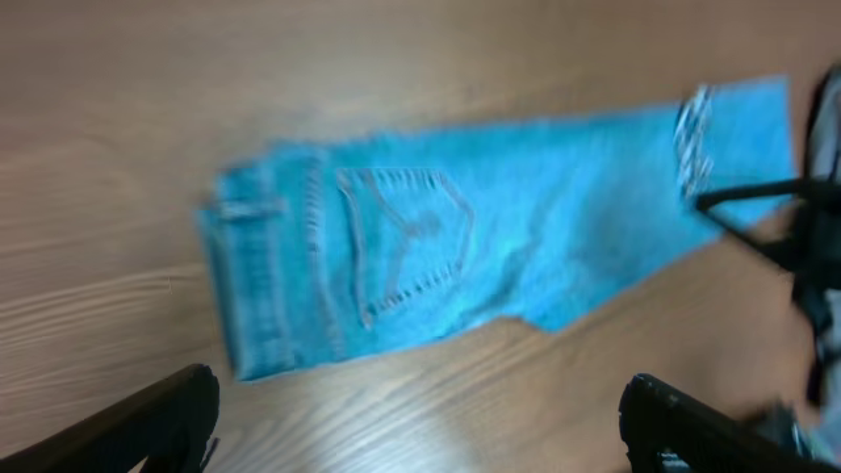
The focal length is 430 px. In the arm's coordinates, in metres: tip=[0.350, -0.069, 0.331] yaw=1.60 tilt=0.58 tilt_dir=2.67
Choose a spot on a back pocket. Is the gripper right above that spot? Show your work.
Back pocket: pixel (410, 210)
Spot straight below the gripper: (316, 286)
Error right in the image ≈ 0.093 m
Error up in the image ≈ 0.076 m
Image right, in the arm's axes = (cos(yaw), sin(yaw)) = (cos(1.60), sin(1.60)) = (-0.029, 1.000)
Image up, in the arm's axes = (-sin(yaw), cos(yaw)) = (-1.000, -0.029)
Move = error right × image right + error up × image up = 0.093 × (-0.029, 1.000) + 0.076 × (-1.000, -0.029) = (-0.079, 0.091) m
Target = tip + move = (0.350, -0.069) + (-0.079, 0.091) = (0.271, 0.022) m
Length of the move = √((-0.079)² + 0.091²) = 0.121 m
Lined up (within 0.02 m)? 0.121 ≥ 0.02, so no
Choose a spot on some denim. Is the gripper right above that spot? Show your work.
Denim: pixel (389, 238)
Spot straight below the gripper: (316, 286)
Error right in the image ≈ 0.070 m
Error up in the image ≈ 0.047 m
Image right, in the arm's axes = (cos(yaw), sin(yaw)) = (cos(1.60), sin(1.60)) = (-0.029, 1.000)
Image up, in the arm's axes = (-sin(yaw), cos(yaw)) = (-1.000, -0.029)
Move = error right × image right + error up × image up = 0.070 × (-0.029, 1.000) + 0.047 × (-1.000, -0.029) = (-0.049, 0.069) m
Target = tip + move = (0.350, -0.069) + (-0.049, 0.069) = (0.301, 0.000) m
Length of the move = √((-0.049)² + 0.069²) = 0.085 m
Lined up (within 0.02 m)? 0.085 ≥ 0.02, so no
